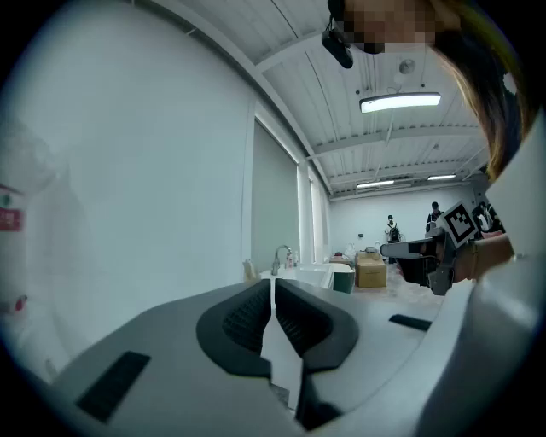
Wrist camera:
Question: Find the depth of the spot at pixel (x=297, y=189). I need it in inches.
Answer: 100.0 inches

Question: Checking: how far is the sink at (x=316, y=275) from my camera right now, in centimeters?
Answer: 119.3 centimeters

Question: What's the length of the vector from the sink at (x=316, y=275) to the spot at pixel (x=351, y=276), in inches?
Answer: 30.2 inches

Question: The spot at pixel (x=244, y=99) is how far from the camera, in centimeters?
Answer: 98.5 centimeters

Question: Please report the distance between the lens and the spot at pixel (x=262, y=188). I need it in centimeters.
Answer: 146.1 centimeters

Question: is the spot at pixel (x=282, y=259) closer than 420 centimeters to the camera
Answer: yes

